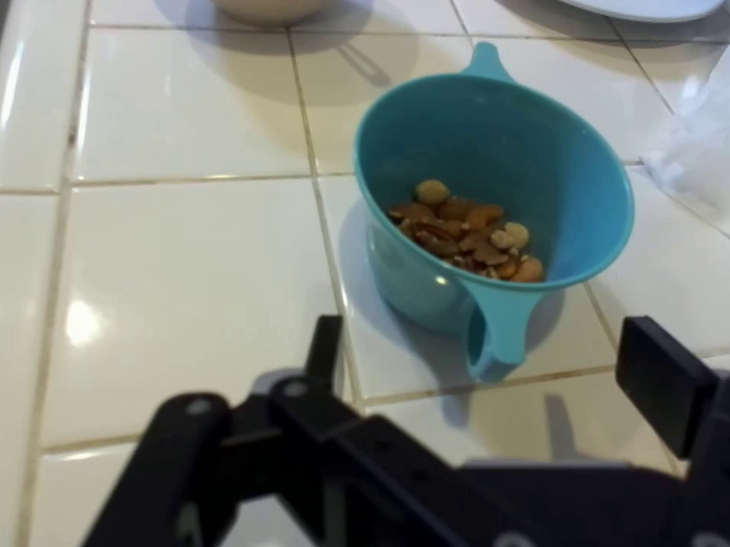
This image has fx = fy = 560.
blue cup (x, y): (525,171)
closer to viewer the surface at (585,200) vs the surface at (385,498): the surface at (385,498)
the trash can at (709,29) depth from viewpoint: trash can not visible
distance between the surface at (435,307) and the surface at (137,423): 10.6 cm
